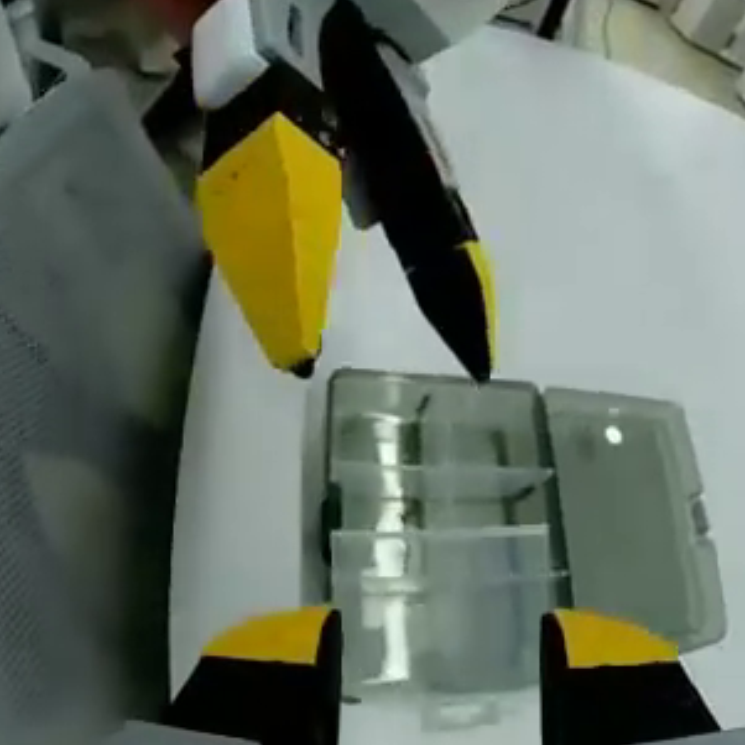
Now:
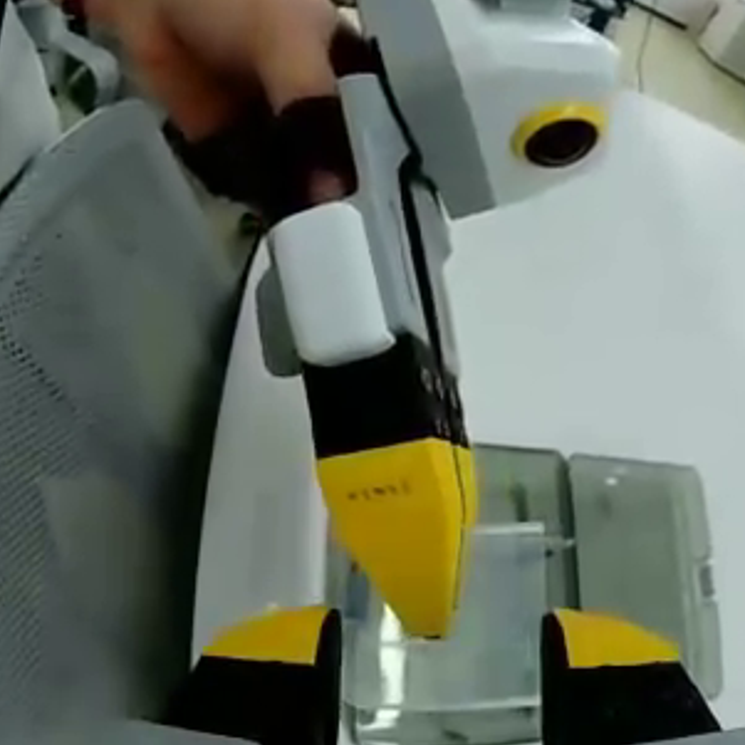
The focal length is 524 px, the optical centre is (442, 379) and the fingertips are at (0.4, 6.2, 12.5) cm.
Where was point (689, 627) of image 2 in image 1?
[685, 567]
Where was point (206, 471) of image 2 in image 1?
[179, 439]
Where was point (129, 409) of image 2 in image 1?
[104, 374]
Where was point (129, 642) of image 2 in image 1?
[107, 608]
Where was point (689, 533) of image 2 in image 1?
[678, 470]
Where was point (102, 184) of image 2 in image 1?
[73, 145]
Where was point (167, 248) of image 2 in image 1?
[137, 215]
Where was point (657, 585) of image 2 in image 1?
[647, 523]
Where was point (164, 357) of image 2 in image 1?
[137, 325]
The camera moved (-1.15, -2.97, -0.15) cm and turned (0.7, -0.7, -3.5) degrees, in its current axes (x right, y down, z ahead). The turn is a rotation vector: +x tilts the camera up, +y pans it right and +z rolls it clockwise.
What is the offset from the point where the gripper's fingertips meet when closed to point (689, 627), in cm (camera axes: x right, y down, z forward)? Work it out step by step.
Match in image 1: (685, 567)
Lens distortion: too large to triangulate
Depth ≈ 28.9 cm
Right of the camera ≈ 16.2 cm
Down from the camera ≈ 16.3 cm
From the fingertips = (right, down, depth) - fingertips = (16.2, 16.3, 28.9) - (0.4, 6.2, 12.5) = (15.8, 10.1, 16.4) cm
Between the fingers? no
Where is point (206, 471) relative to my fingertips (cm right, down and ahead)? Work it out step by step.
Match in image 1: (179, 439)
Lens distortion: too large to triangulate
Depth ≈ 30.0 cm
Right of the camera ≈ -14.7 cm
Down from the camera ≈ 5.7 cm
From the fingertips = (right, down, depth) - fingertips = (-14.7, 5.7, 30.0) - (0.4, 6.2, 12.5) = (-15.1, -0.5, 17.5) cm
Between the fingers? no
